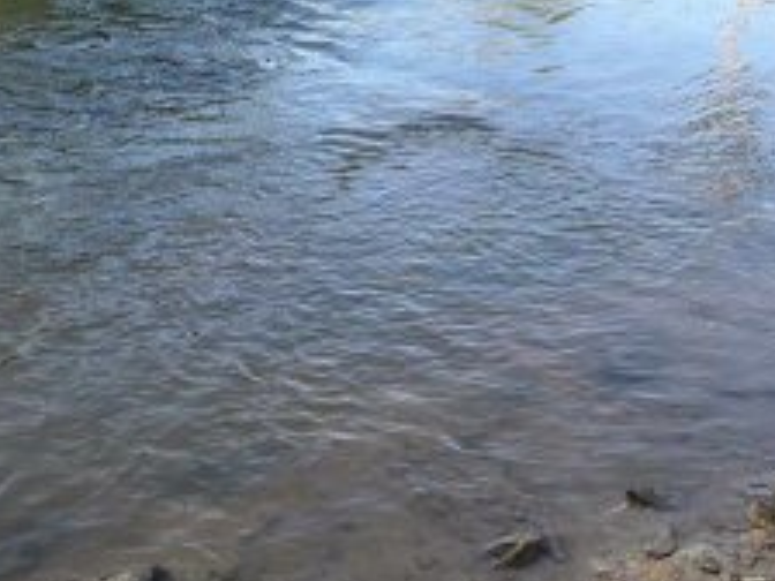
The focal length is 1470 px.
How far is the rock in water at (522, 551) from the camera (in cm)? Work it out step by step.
Opposite edges: (487, 559), (551, 538)
Real size ≈ 23.0 cm
Size in the image = √((551 - 487)² + (559 - 538)²) = 67 px
Distance from the camera = focal length · real size / size in the image = 1470 · 23.0 / 67 = 504.6 cm
